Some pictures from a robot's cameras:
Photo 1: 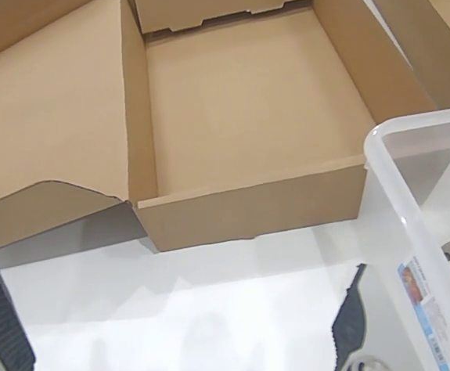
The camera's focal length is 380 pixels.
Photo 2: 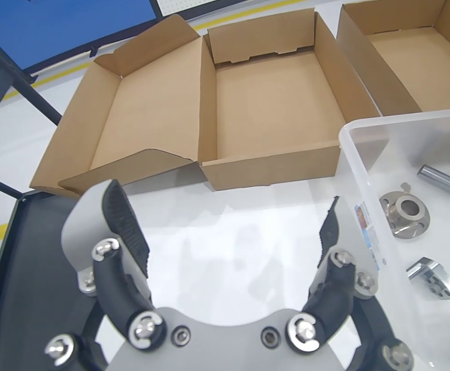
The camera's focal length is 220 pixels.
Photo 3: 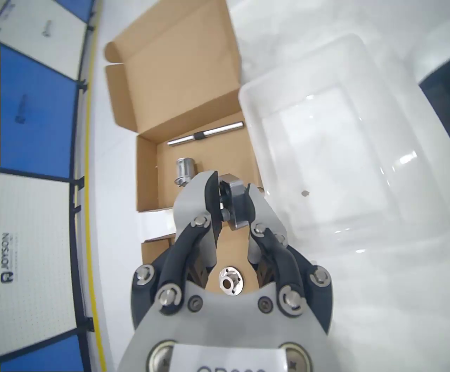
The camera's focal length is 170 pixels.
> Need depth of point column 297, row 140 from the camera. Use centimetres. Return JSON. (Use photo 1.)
{"result_cm": 35.2}
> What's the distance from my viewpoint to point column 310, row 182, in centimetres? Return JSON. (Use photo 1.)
{"result_cm": 25.4}
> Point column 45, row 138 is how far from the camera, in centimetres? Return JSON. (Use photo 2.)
{"result_cm": 106.8}
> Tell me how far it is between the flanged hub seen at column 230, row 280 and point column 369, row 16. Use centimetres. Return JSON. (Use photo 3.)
{"result_cm": 59.1}
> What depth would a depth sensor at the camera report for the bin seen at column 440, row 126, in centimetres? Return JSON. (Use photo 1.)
{"result_cm": 23.5}
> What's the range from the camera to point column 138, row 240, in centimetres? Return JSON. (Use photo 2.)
{"result_cm": 10.5}
